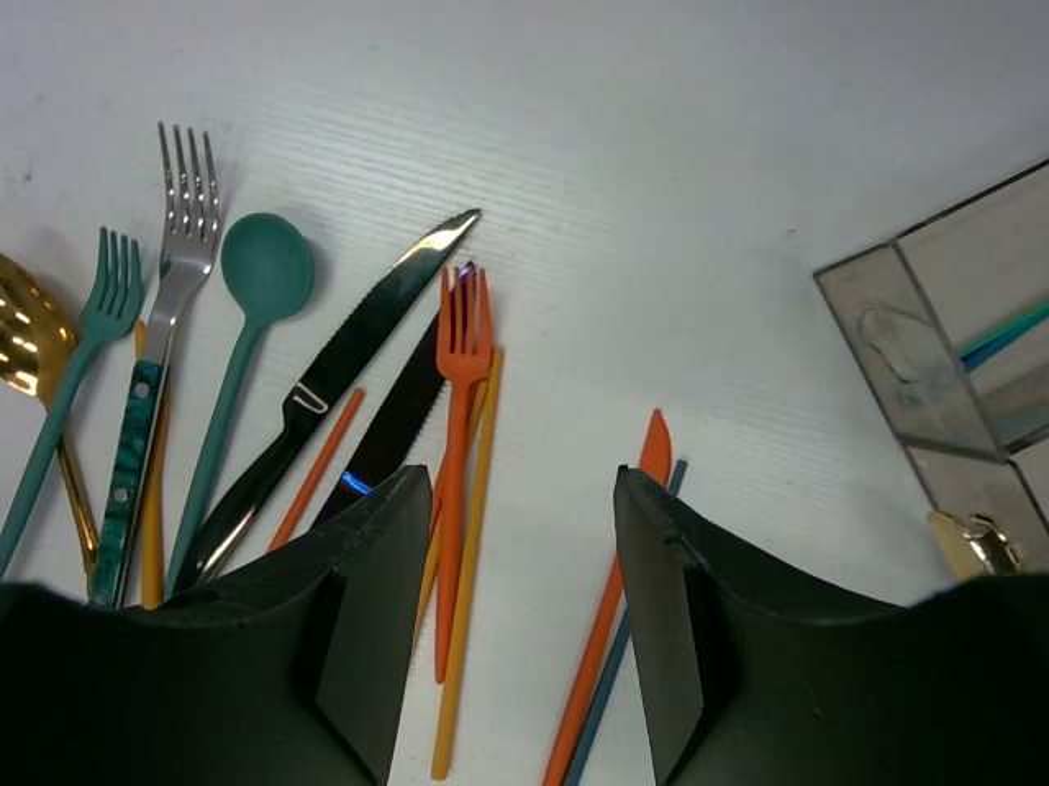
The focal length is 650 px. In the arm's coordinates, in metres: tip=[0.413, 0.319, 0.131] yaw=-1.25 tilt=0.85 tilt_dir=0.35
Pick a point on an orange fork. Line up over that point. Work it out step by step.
Orange fork: at (464, 328)
Going straight down, the gripper lands at: (535, 437)
Error right in the image ≈ -0.029 m
Error up in the image ≈ 0.046 m
Image right, in the arm's axes = (cos(yaw), sin(yaw)) = (cos(-1.25), sin(-1.25)) = (0.315, -0.949)
Image up, in the arm's axes = (-sin(yaw), cos(yaw)) = (0.949, 0.315)
Move = error right · image right + error up · image up = -0.029 · (0.315, -0.949) + 0.046 · (0.949, 0.315) = (0.035, 0.042) m
Goal = tip + move = (0.413, 0.319) + (0.035, 0.042) = (0.448, 0.361) m
Length of the move = √(0.035² + 0.042²) = 0.055 m
Lined up to begin with (within 0.02 m)? 0.055 ≥ 0.02, so no
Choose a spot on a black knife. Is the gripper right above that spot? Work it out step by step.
Black knife: at (377, 315)
Going straight down, the gripper lands at: (535, 437)
Error right in the image ≈ -0.066 m
Error up in the image ≈ 0.052 m
Image right, in the arm's axes = (cos(yaw), sin(yaw)) = (cos(-1.25), sin(-1.25)) = (0.315, -0.949)
Image up, in the arm's axes = (-sin(yaw), cos(yaw)) = (0.949, 0.315)
Move = error right · image right + error up · image up = -0.066 · (0.315, -0.949) + 0.052 · (0.949, 0.315) = (0.029, 0.079) m
Goal = tip + move = (0.413, 0.319) + (0.029, 0.079) = (0.442, 0.398) m
Length of the move = √(0.029² + 0.079²) = 0.084 m
Lined up (within 0.02 m)? 0.084 ≥ 0.02, so no
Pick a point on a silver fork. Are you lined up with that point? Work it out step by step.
Silver fork: at (190, 216)
Going straight down, the gripper lands at: (535, 437)
Error right in the image ≈ -0.148 m
Error up in the image ≈ 0.097 m
Image right, in the arm's axes = (cos(yaw), sin(yaw)) = (cos(-1.25), sin(-1.25)) = (0.315, -0.949)
Image up, in the arm's axes = (-sin(yaw), cos(yaw)) = (0.949, 0.315)
Move = error right · image right + error up · image up = -0.148 · (0.315, -0.949) + 0.097 · (0.949, 0.315) = (0.045, 0.171) m
Goal = tip + move = (0.413, 0.319) + (0.045, 0.171) = (0.458, 0.490) m
Length of the move = √(0.045² + 0.171²) = 0.177 m
Lined up (within 0.02 m)? 0.177 ≥ 0.02, so no
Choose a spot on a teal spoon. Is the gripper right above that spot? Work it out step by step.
Teal spoon: at (267, 261)
Going straight down, the gripper lands at: (535, 437)
Error right in the image ≈ -0.108 m
Error up in the image ≈ 0.074 m
Image right, in the arm's axes = (cos(yaw), sin(yaw)) = (cos(-1.25), sin(-1.25)) = (0.315, -0.949)
Image up, in the arm's axes = (-sin(yaw), cos(yaw)) = (0.949, 0.315)
Move = error right · image right + error up · image up = -0.108 · (0.315, -0.949) + 0.074 · (0.949, 0.315) = (0.036, 0.126) m
Goal = tip + move = (0.413, 0.319) + (0.036, 0.126) = (0.449, 0.445) m
Length of the move = √(0.036² + 0.126²) = 0.131 m
Lined up (within 0.02 m)? 0.131 ≥ 0.02, so no
